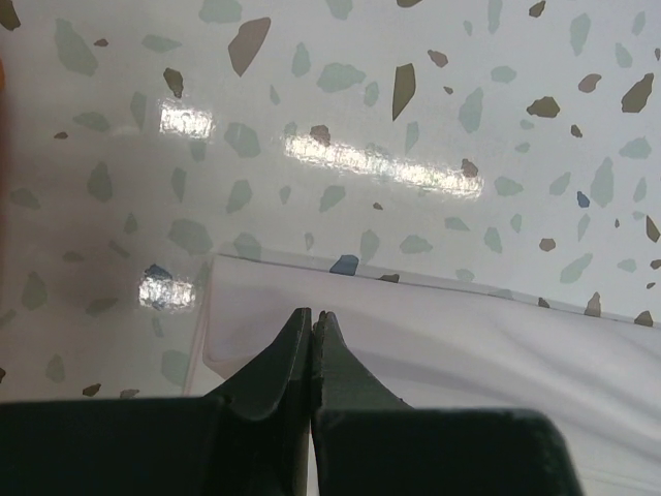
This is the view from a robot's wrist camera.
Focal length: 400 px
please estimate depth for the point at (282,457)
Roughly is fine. Approximately 6 centimeters.
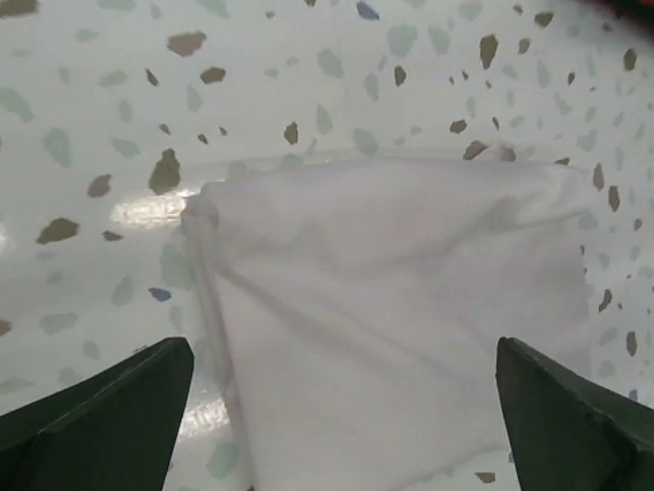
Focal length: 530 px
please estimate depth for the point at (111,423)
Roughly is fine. Approximately 10 centimeters.
